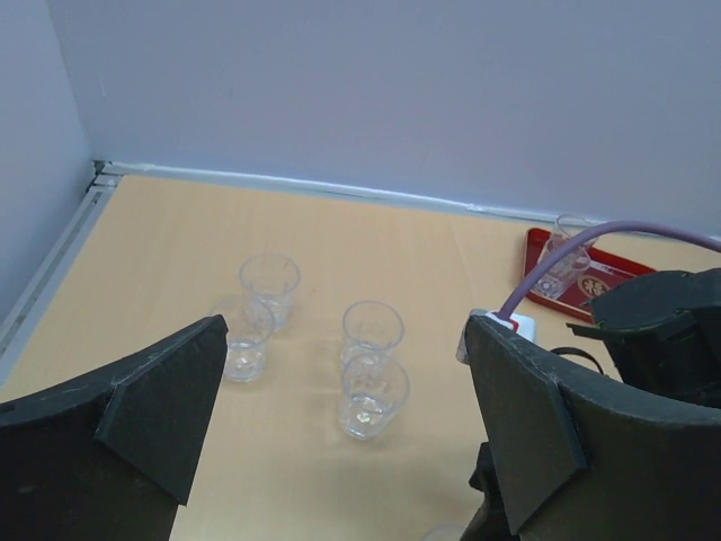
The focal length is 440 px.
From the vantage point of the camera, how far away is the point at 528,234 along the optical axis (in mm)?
706

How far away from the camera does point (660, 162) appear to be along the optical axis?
0.733 m

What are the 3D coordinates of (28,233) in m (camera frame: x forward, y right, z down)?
(0.523, -0.402, -0.052)

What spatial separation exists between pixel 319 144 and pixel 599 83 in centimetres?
41.7

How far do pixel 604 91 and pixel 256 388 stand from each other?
0.628m

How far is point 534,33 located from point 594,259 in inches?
14.01

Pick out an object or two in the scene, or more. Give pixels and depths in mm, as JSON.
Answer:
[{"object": "tray", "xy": [592, 286], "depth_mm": 665}]

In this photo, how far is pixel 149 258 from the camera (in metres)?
0.540

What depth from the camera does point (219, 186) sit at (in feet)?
2.185

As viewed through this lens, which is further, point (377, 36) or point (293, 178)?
point (293, 178)

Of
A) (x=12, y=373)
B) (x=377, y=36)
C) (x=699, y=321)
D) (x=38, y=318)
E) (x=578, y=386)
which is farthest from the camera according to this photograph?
(x=377, y=36)

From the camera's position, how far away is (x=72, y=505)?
7.3cm

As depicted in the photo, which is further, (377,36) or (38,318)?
(377,36)

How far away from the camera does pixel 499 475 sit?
0.120 m

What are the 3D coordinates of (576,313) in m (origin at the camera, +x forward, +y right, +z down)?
(0.605, 0.294, 0.051)

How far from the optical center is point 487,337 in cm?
13.0

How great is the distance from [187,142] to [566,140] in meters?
0.587

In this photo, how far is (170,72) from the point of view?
586 millimetres
